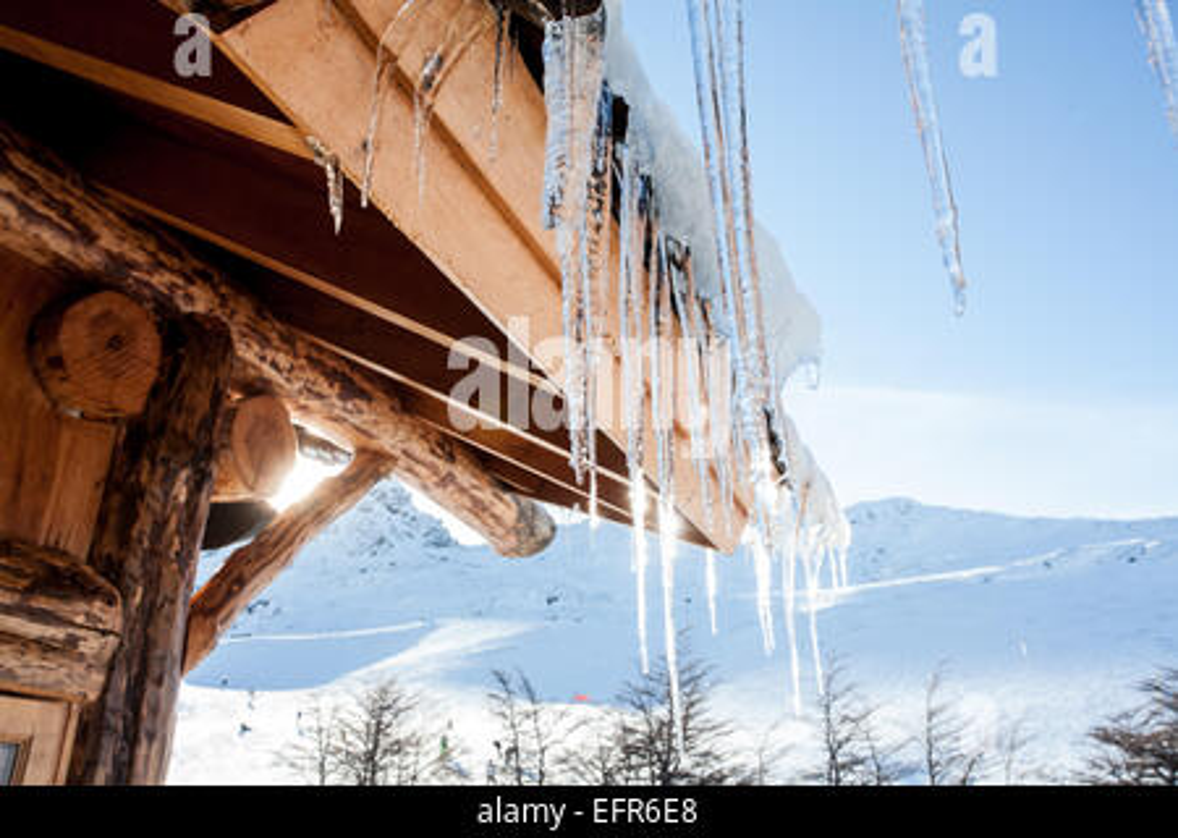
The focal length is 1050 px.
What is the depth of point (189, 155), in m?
1.749
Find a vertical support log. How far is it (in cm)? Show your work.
Pixel: (155, 556)
Endpoints: (119, 781), (192, 320)
Apparent size = √((192 - 119)² + (781 - 320)²) = 467 px
True size ≈ 87.6 cm
Distance from the camera = focal length · true size / apparent size = 1050 · 87.6 / 467 = 197.0 cm
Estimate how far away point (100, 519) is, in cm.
195.2
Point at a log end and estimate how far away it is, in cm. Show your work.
Pixel: (98, 357)
Endpoints: (30, 339), (158, 373)
Apparent size = √((158 - 30)² + (373 - 339)²) = 132 px
True size ≈ 24.2 cm
Distance from the camera = focal length · true size / apparent size = 1050 · 24.2 / 132 = 192.5 cm
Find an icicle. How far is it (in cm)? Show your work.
Pixel: (634, 370)
Endpoints: (629, 150), (645, 674)
Apparent size = √((645 - 629)² + (674 - 150)²) = 524 px
True size ≈ 88.1 cm
Distance from the camera = focal length · true size / apparent size = 1050 · 88.1 / 524 = 176.5 cm
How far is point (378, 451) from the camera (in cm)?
287.4
